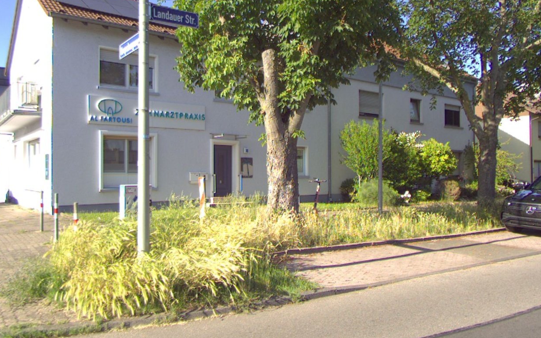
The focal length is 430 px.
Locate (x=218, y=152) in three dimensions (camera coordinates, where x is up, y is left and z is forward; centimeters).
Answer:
(69, 222, 1834)

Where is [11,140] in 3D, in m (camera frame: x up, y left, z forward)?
(1.24, 11.63, 18.42)

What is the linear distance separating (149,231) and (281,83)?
423 centimetres

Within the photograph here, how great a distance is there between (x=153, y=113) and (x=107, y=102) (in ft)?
5.46

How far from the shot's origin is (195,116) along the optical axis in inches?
644

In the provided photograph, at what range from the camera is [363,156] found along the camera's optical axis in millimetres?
20198

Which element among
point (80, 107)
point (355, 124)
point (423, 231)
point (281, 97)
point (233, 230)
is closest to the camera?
point (233, 230)

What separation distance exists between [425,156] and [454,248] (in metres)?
13.8

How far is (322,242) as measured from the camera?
8.51 metres

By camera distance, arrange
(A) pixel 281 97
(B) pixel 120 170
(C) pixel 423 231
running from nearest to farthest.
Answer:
(A) pixel 281 97 → (C) pixel 423 231 → (B) pixel 120 170

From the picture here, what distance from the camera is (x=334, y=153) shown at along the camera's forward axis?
70.5 feet

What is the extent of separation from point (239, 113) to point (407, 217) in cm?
873

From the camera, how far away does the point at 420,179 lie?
22348 mm

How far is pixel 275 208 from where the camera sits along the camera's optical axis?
8630 millimetres

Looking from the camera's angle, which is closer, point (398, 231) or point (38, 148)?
point (398, 231)

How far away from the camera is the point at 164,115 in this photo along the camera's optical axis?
1550cm

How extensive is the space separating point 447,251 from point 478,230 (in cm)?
354

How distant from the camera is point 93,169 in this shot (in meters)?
13.9

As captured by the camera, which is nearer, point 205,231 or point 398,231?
point 205,231

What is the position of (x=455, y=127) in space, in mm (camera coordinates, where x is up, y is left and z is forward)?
(2575, -11781, 28962)

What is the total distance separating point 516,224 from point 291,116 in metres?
7.74

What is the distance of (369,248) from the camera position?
880cm
